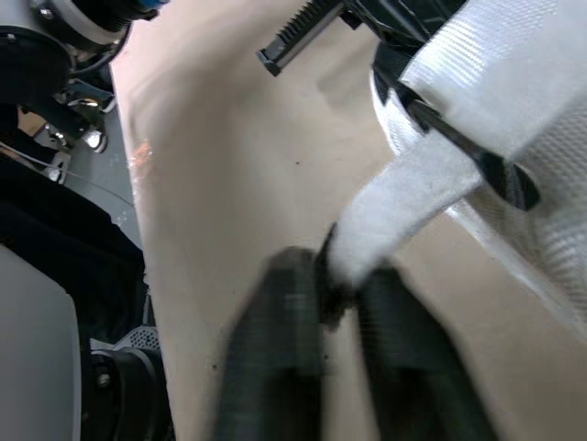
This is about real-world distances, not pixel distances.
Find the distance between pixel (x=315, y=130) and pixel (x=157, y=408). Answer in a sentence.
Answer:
Going straight from pixel (x=315, y=130) to pixel (x=157, y=408) covers 23.4 cm.
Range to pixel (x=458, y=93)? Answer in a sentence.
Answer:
Seen from the camera, pixel (x=458, y=93) lies at a depth of 7.9 cm.
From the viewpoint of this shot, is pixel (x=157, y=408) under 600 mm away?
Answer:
yes
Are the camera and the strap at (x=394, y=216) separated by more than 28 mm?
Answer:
yes
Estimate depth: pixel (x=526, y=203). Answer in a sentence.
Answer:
Pixel (x=526, y=203) is at a depth of 6.5 cm.
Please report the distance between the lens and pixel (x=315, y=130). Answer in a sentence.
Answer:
Relative to the camera, pixel (x=315, y=130) sits at a depth of 18.3 cm.
